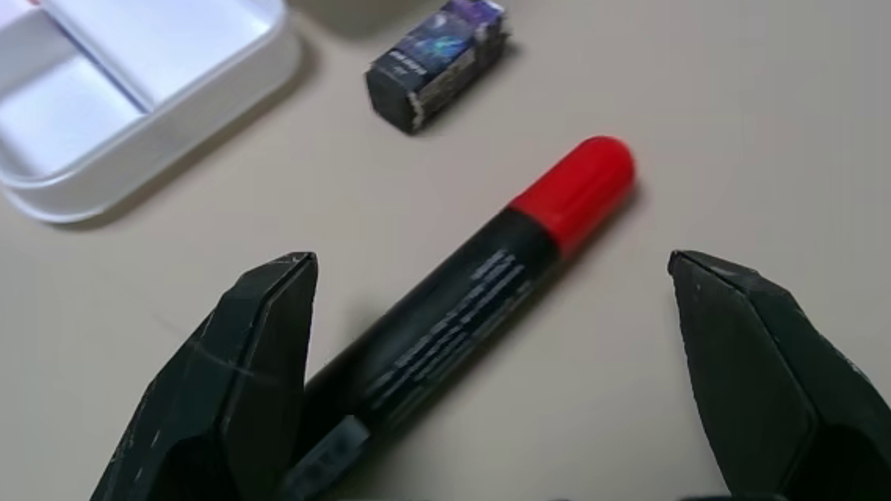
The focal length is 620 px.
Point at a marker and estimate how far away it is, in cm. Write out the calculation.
Location: (382, 376)
Edges: (412, 289), (470, 355)
Span in pixels = √((470 - 412)² + (355 - 289)²) = 88 px
Physical span ≈ 1.8 cm
Distance = focal length × physical span / span in pixels = 620 × 1.8 / 88 = 12.7 cm
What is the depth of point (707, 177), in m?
0.156
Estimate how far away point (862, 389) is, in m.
0.079
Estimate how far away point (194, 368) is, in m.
0.084
